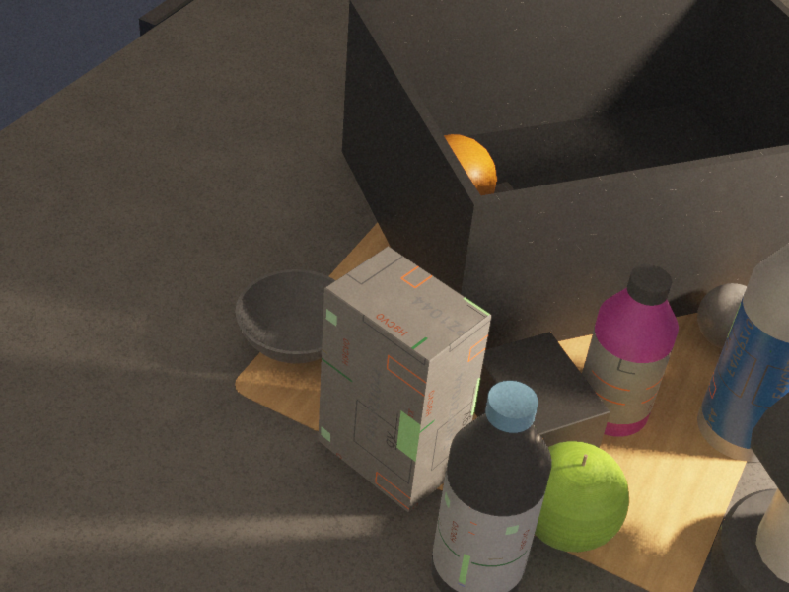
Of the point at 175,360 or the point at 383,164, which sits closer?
the point at 175,360

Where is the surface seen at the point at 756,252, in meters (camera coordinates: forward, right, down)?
(0.998, 0.311, -0.038)

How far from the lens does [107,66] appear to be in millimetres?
1243

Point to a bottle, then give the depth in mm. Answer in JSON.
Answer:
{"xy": [632, 349], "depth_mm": 852}

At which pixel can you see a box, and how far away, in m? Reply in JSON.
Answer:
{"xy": [397, 374], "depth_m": 0.771}

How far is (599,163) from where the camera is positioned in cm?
117.4

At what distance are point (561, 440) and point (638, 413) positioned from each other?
8.3cm

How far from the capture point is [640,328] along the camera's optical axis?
84.7cm

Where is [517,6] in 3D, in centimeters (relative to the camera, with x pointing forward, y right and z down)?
(110.2, 11.6, -27.4)

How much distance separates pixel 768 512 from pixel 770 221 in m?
0.282

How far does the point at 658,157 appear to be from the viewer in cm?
118.9

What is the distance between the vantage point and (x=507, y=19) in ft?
3.635

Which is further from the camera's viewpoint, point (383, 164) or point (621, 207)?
point (383, 164)

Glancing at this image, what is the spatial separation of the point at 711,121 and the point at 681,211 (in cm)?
34.0

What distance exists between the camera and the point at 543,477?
28.43 inches

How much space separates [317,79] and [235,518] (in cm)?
57.4

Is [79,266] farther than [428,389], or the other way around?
[79,266]

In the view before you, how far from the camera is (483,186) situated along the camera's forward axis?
1.013 meters

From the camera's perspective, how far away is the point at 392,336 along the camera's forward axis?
29.70 inches
